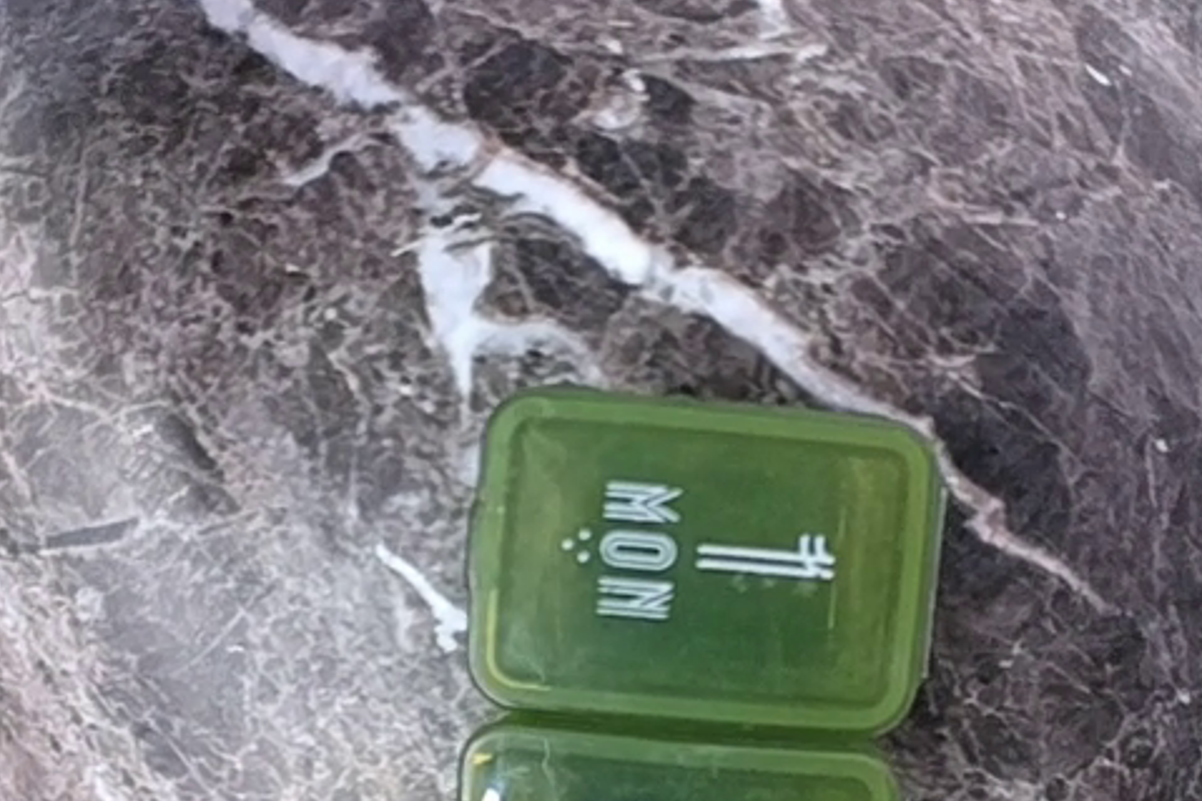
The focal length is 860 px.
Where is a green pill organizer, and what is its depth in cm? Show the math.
Location: (698, 563)
Endpoints: (471, 543), (934, 584)
Span in pixels = sqrt((934 - 471)**2 + (584 - 543)**2) = 465 px
Actual span ~ 4.1 cm
Distance from the camera = focal length * actual span / span in pixels = 860 * 4.1 / 465 = 7.6 cm
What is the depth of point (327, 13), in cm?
9.6
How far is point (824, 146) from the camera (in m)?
0.095
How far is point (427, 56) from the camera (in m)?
0.096
